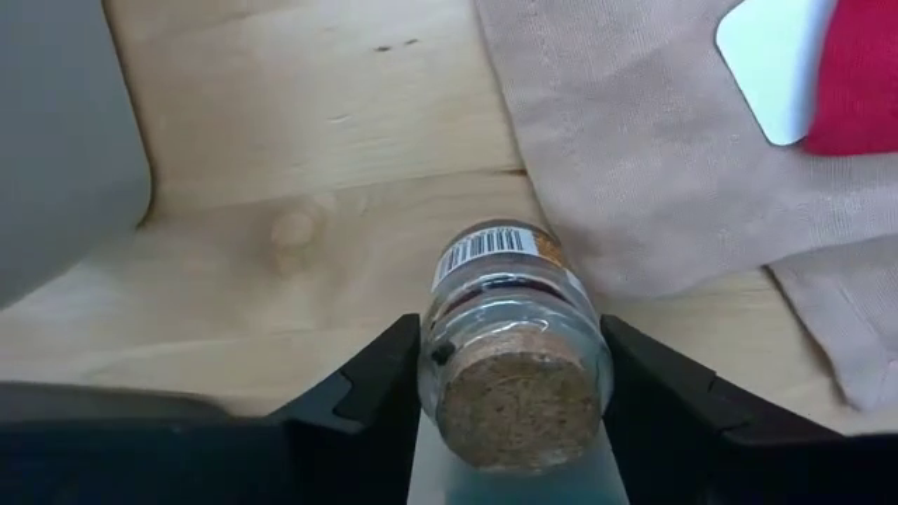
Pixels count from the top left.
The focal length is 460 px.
For my depth test, please say which of the beige cloth and the cork lid is the farther object.
The beige cloth
What's the cork lid's width?
2.8 cm
